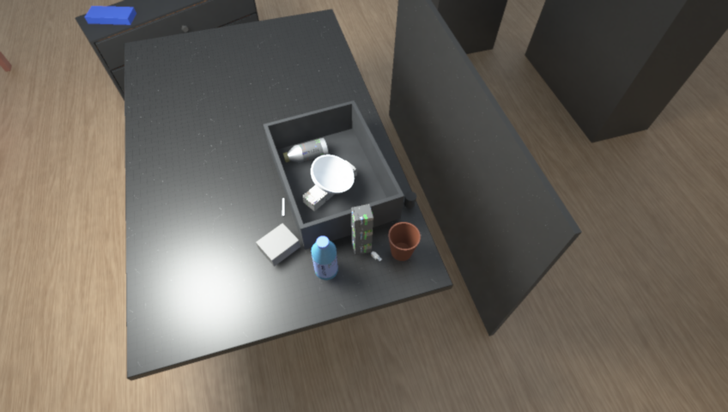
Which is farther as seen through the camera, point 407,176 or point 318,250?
point 407,176

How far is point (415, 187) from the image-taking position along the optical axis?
229.4cm

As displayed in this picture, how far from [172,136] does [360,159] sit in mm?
648

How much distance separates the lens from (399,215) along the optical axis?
4.303ft

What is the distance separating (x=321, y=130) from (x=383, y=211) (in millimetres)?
395

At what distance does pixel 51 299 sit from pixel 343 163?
1542mm

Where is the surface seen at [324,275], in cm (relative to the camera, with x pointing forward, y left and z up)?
(118.6, 10.5, -18.6)

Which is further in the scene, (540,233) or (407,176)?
(407,176)

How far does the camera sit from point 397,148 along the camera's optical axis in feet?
7.990

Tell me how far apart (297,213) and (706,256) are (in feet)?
6.676

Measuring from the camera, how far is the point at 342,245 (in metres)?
1.275

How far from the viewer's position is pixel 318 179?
4.332 ft

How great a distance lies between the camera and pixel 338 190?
131.9 centimetres

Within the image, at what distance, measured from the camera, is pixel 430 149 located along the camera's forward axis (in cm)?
202.8

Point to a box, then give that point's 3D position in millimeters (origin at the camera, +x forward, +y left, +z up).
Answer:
(361, 229), at (1142, 6, -61)

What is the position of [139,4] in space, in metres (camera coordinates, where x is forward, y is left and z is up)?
(1.927, 0.981, 0.880)

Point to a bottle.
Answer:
(306, 151)

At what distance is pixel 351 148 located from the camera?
1.471 m

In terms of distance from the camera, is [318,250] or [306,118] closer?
[318,250]

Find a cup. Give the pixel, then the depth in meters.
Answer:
(403,239), 1.266 meters
